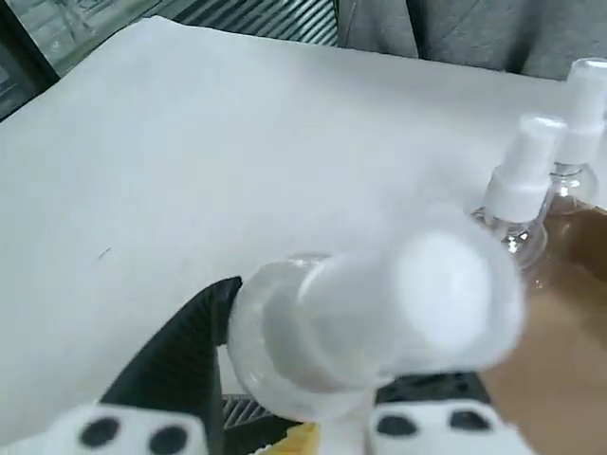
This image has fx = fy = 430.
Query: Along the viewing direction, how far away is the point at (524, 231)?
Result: Roughly 7.4 inches from the viewpoint.
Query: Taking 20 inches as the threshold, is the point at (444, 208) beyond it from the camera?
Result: No
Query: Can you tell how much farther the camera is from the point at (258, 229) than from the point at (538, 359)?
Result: Roughly 4.0 inches.
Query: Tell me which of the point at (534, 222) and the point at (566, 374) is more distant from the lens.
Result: I'd go with the point at (566, 374).
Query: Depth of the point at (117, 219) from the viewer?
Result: That's 15.4 inches.
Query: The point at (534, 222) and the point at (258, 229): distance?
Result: approx 8.6 inches
